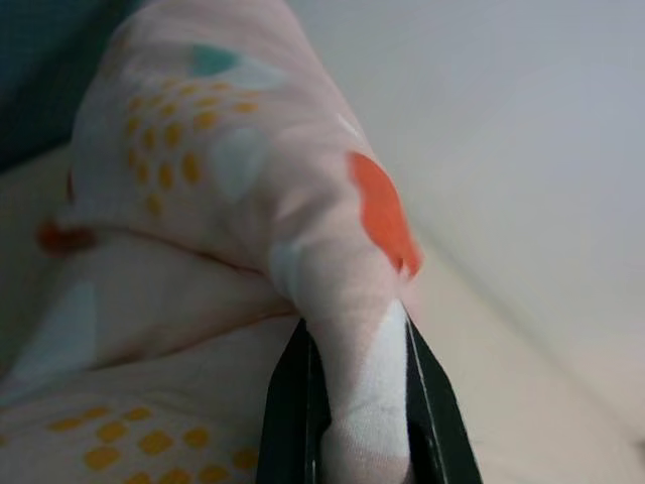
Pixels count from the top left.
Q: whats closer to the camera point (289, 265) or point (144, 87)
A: point (289, 265)
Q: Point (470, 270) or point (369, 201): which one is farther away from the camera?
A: point (470, 270)
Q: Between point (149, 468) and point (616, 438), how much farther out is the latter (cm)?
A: 76.4
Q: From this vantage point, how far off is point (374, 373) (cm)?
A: 6.7
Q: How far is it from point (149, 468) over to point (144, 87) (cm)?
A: 12.4
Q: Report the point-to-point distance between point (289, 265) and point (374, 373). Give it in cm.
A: 2.5
